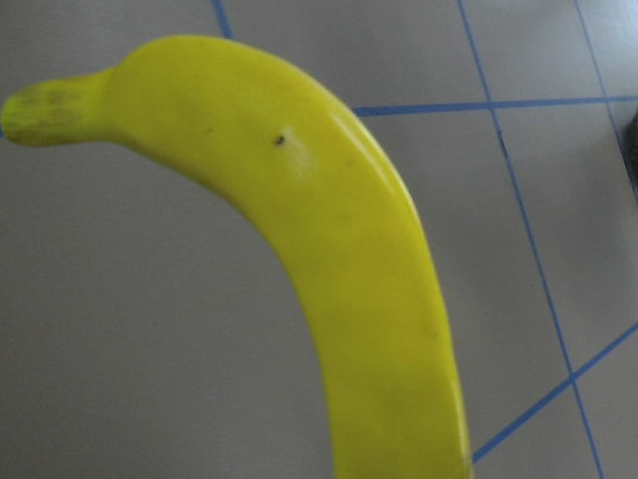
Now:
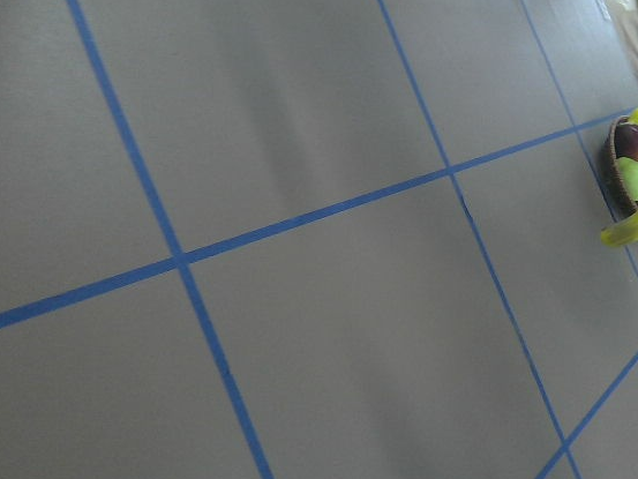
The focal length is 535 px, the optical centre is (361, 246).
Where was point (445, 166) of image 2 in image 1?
[487, 100]
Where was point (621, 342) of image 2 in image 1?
[630, 302]
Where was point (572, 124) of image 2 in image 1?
[603, 94]
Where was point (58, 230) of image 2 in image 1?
hidden
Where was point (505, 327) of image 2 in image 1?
[528, 259]
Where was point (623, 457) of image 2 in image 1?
[623, 406]
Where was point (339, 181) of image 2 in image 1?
[392, 88]
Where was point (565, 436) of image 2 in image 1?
[573, 370]
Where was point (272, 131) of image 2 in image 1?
[338, 28]
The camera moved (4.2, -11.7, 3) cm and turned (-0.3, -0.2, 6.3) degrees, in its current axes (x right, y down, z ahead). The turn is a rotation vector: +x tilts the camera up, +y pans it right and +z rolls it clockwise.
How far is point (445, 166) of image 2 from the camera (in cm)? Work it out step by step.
Match in image 1: (487, 100)
Lens distortion: small
Corrected for the turn = (487, 100) rotated by (0.3, 0.2, -6.3) degrees = (472, 84)
Disparity in y = 84 - 166 = -82 px
Pixels from centre = 84 - 246 = -162 px
Depth = (focal length × move down - pixels from centre × move ahead) / disparity = (535 × (-11.7) - (-162) × 3) / (-82) = (-6259.5 - (-486)) / (-82) = -5773.5 / (-82) = 70.4 cm
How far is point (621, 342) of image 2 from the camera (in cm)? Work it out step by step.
Match in image 1: (630, 302)
Lens distortion: small
Corrected for the turn = (630, 302) rotated by (0.3, 0.2, -6.3) degrees = (637, 269)
Disparity in y = 269 - 342 = -73 px
Pixels from centre = 269 - 246 = 23 px
Depth = (focal length × move down - pixels from centre × move ahead) / disparity = (535 × (-11.7) - 23 × 3) / (-73) = (-6259.5 - 69) / (-73) = -6328.5 / (-73) = 86.7 cm
